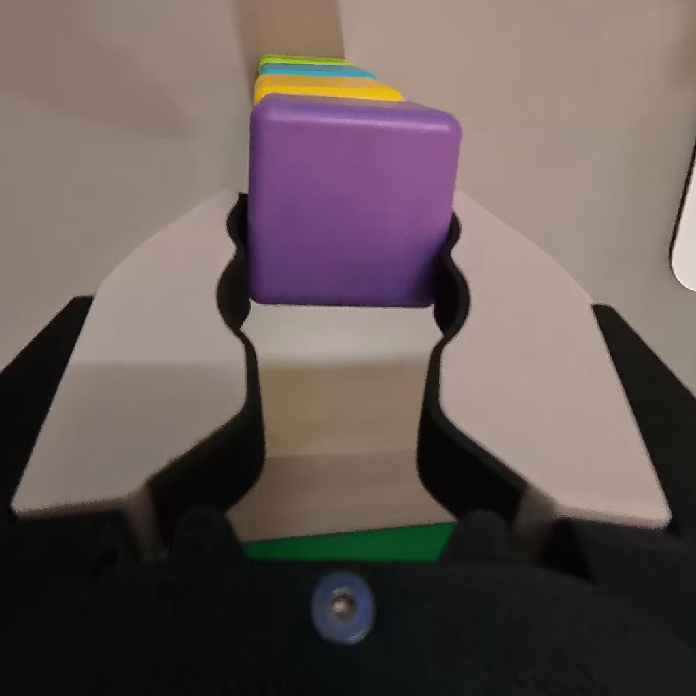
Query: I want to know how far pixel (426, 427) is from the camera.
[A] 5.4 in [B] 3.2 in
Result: [B] 3.2 in
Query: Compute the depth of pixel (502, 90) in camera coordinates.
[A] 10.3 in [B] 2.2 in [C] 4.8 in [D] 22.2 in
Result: [A] 10.3 in
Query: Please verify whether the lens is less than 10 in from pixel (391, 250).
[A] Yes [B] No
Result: [A] Yes
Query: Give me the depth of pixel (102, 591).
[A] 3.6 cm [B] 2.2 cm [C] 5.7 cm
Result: [C] 5.7 cm
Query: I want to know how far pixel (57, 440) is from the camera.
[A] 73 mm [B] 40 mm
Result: [A] 73 mm
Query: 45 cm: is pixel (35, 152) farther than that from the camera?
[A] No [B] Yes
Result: [A] No
